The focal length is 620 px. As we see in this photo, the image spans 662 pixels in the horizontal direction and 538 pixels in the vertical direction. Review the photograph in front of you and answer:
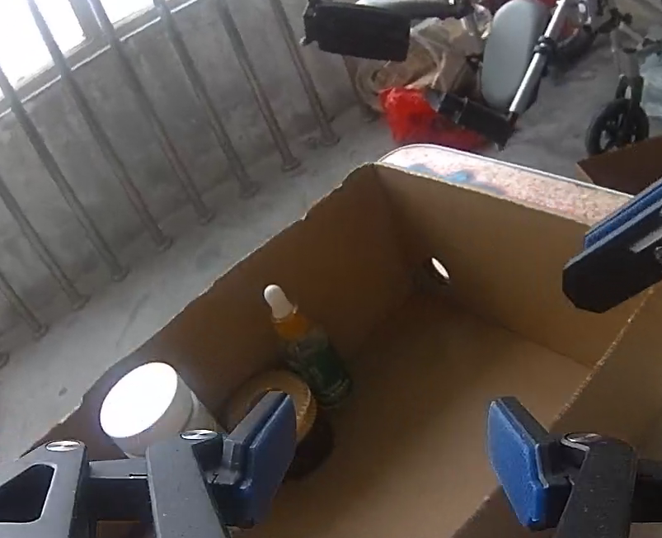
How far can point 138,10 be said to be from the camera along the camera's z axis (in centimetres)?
153.8

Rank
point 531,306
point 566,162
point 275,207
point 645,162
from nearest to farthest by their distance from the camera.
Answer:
point 531,306 < point 645,162 < point 566,162 < point 275,207

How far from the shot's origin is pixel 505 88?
1.05 m

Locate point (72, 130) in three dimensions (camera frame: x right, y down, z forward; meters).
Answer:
(-0.724, -0.374, 1.569)

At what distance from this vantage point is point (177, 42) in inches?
63.85

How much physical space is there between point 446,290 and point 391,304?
4.2 centimetres

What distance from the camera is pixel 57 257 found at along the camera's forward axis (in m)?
1.66

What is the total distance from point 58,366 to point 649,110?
1.57 m

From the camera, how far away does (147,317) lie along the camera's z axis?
152.9 centimetres

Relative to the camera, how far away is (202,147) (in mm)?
1797

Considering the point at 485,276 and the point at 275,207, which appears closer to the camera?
the point at 485,276

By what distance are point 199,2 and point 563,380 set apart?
1.59 m

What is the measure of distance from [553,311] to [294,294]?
0.523 ft

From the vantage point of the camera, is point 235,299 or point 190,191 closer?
point 235,299

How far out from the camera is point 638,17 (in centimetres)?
117.5

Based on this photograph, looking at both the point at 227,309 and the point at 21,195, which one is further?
the point at 21,195

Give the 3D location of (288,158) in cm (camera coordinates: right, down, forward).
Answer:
(-13.8, -34.6, 192.2)

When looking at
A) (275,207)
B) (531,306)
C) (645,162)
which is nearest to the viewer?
(531,306)

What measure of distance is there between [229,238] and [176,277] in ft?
0.62

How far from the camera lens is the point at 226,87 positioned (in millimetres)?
1757

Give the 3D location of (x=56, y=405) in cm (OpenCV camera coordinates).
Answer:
(-67.2, 32.8, 136.4)

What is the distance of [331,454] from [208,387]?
0.09 meters

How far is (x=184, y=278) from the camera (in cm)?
161.6
